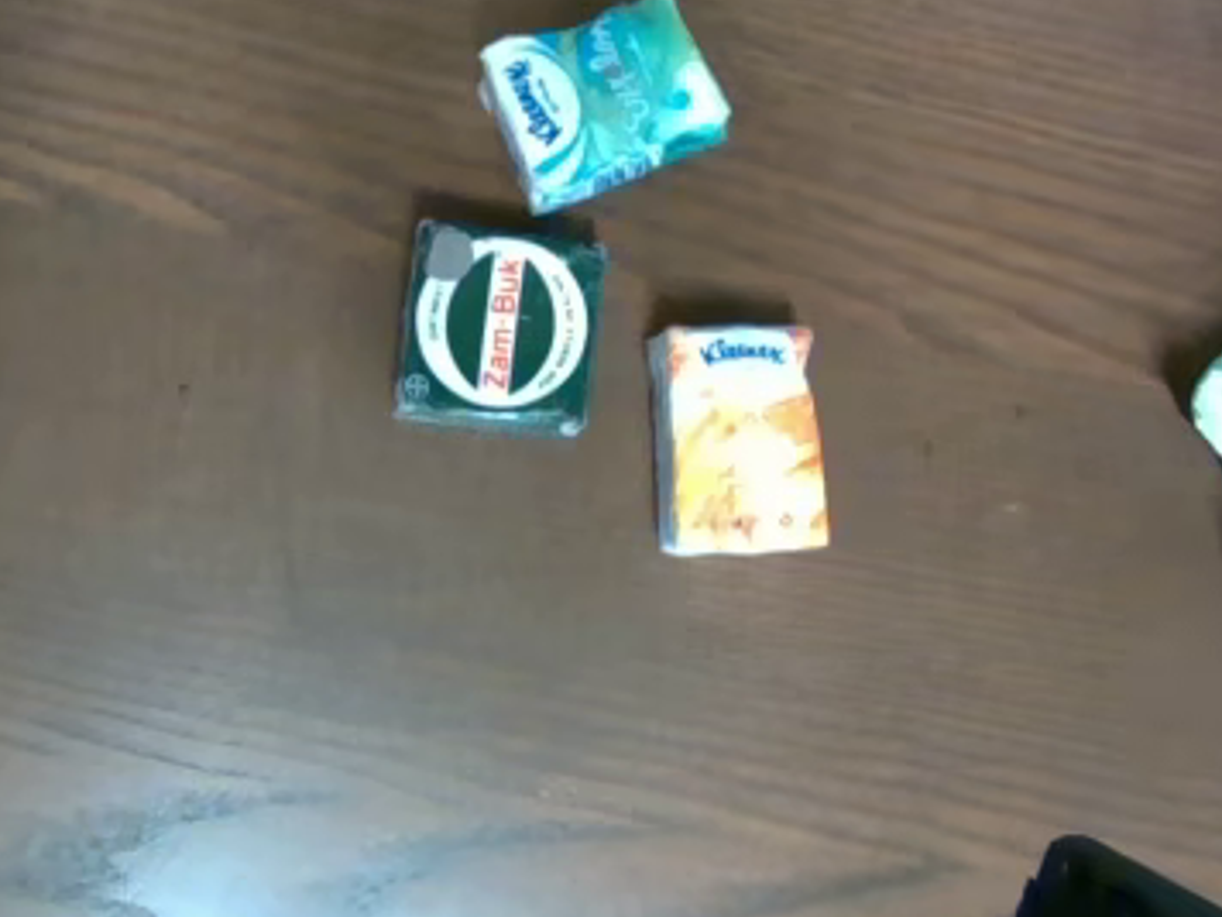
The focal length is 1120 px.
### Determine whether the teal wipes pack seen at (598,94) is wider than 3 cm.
yes

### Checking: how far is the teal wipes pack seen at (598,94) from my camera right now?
0.357 m

